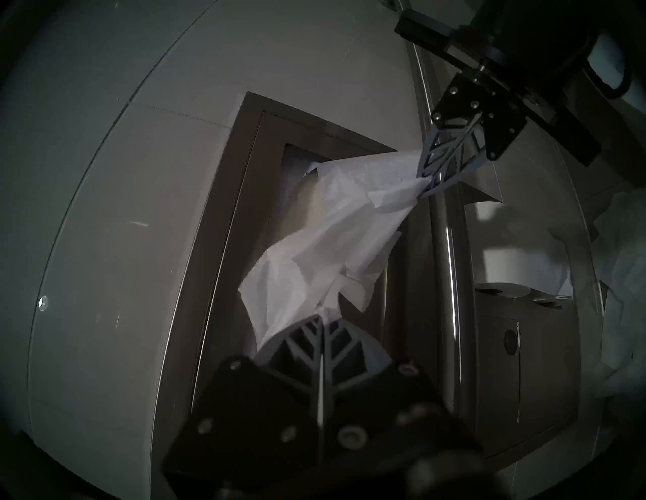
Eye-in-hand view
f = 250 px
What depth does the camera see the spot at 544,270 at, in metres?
Close to 0.314 m.
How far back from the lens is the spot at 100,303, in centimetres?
About 16.7 cm from the camera.
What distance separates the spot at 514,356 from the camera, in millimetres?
That's 319 mm.
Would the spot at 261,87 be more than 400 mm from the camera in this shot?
No.
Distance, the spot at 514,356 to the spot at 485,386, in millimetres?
86 mm or so.
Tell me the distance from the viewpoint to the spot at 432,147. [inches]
Its depth is about 6.4 in.
